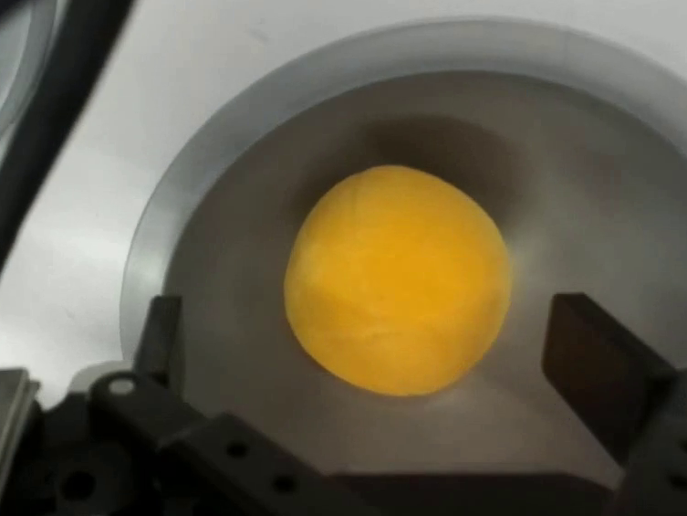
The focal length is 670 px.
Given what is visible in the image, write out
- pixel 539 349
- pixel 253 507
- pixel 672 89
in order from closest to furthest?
pixel 253 507 → pixel 672 89 → pixel 539 349

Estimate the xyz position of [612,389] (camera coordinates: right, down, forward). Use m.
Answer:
(0.053, 0.026, 0.142)

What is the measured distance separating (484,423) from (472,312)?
0.136 feet

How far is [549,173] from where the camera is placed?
173mm

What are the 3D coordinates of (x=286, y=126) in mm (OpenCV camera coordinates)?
(-14, -32, 160)

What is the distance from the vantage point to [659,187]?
0.166 meters

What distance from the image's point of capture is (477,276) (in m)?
0.175

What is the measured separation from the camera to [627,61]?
153 mm

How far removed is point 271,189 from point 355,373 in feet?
0.183

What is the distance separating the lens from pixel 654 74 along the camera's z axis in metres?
0.154

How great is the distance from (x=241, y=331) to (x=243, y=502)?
102mm

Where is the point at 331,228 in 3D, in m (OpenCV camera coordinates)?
(-0.003, -0.007, 0.172)

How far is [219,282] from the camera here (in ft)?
0.570

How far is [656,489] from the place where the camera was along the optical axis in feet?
0.292

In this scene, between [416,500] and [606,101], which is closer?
[416,500]

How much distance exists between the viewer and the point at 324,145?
0.164 meters

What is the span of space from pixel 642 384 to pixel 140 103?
0.122m

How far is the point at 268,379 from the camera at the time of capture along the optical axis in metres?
0.188

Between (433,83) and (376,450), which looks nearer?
(433,83)

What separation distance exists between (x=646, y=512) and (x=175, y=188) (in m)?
0.118

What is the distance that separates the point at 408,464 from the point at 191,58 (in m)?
0.131

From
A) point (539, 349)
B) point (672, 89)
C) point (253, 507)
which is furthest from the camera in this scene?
point (539, 349)

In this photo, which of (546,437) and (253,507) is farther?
(546,437)
